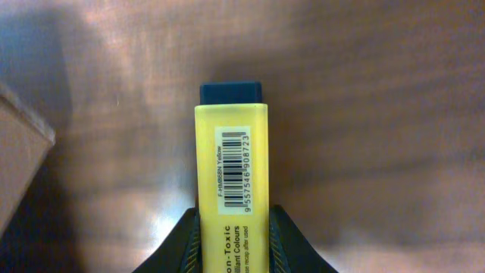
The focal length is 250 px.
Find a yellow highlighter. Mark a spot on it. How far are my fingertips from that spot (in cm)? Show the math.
Where the fingertips would meet: pixel (239, 225), depth ≈ 9.5 cm
Yellow highlighter: pixel (231, 112), depth ≈ 7.3 cm
Forward = object depth − fingertip depth = 7.3 − 9.5 = -2.2 cm
Right of the fingertips ≈ -0.2 cm
Down from the fingertips ≈ -4.2 cm
Straight-line distance = √(forward² + right² + down²) = √((-2.2)² + (-0.2)² + (-4.2)²) = 4.7 cm
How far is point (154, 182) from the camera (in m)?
0.103
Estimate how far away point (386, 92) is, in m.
0.090
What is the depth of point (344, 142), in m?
0.093
